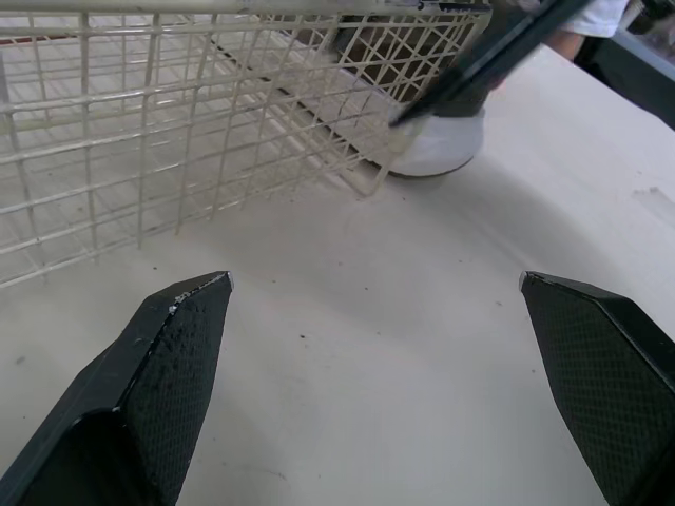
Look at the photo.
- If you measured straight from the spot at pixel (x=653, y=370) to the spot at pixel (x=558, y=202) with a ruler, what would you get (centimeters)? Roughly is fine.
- 28 cm
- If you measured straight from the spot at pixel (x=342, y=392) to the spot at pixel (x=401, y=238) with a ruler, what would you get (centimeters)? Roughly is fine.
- 10 cm
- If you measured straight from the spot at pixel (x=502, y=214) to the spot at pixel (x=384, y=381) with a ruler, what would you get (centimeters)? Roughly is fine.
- 16 cm
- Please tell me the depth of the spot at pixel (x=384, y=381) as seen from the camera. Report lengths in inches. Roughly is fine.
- 7 in
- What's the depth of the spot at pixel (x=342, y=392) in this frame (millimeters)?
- 156 mm
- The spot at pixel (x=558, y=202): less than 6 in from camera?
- no
